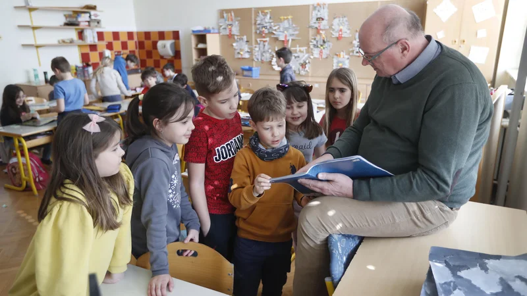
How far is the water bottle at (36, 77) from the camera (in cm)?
610.5
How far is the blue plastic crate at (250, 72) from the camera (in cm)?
663.3
